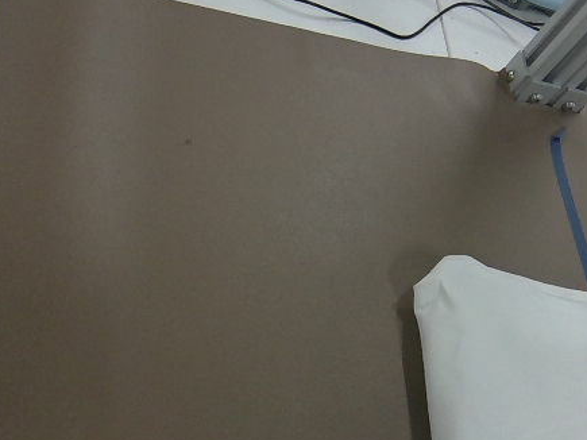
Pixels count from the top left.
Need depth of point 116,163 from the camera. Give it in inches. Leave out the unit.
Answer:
13.7
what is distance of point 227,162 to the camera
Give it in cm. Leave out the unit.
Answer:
37.3
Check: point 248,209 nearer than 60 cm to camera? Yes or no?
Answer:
Yes
